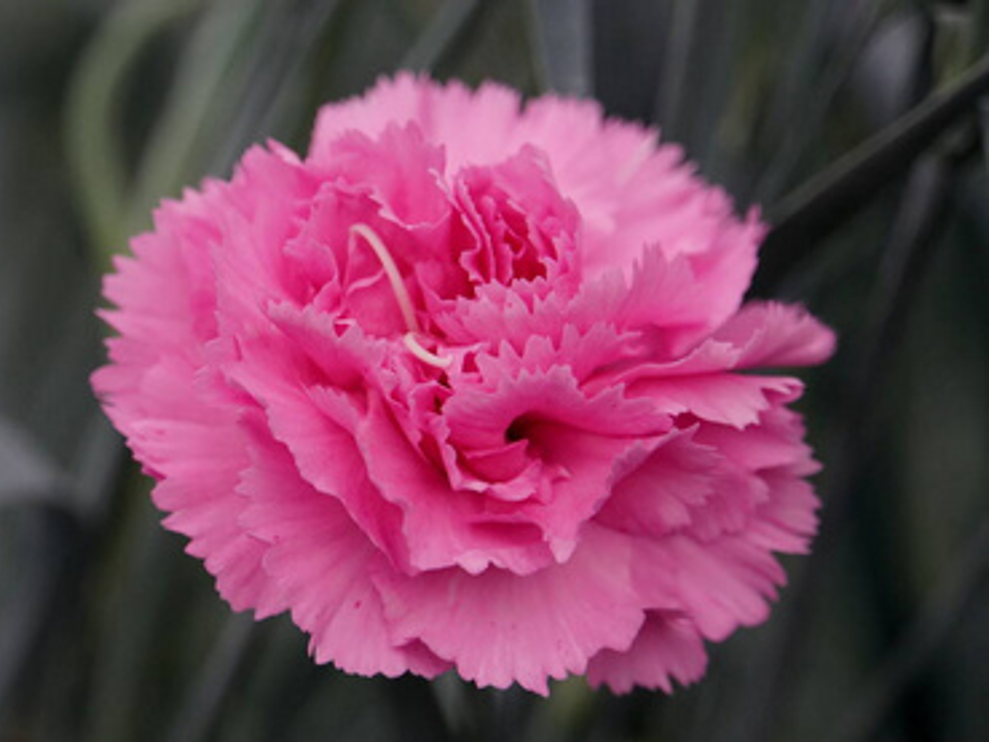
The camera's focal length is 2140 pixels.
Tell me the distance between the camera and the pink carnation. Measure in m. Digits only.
0.142
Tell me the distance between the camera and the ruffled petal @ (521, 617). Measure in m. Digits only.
0.143
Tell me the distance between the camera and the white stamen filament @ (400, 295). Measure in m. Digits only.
0.151
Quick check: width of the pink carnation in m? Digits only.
0.051
